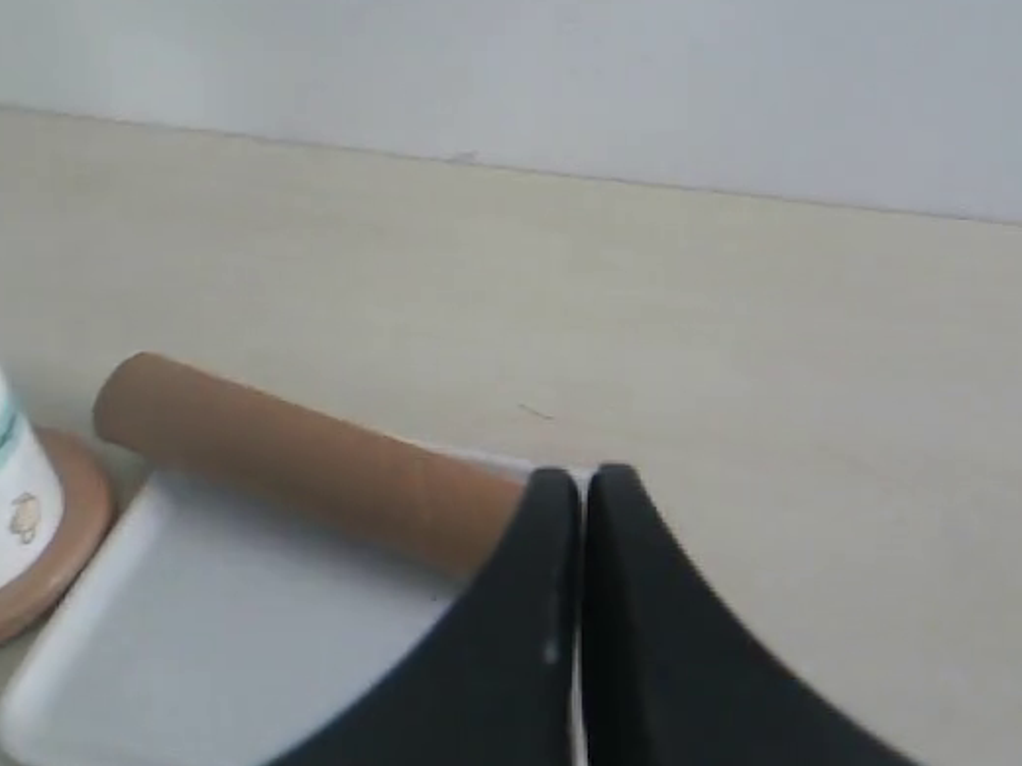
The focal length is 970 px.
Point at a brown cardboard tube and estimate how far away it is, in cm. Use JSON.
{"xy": [439, 509], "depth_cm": 45.6}
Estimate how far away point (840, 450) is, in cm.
54.5
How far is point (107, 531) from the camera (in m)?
0.50
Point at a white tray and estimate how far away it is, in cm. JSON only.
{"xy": [225, 623], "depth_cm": 46.5}
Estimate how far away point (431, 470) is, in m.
0.47
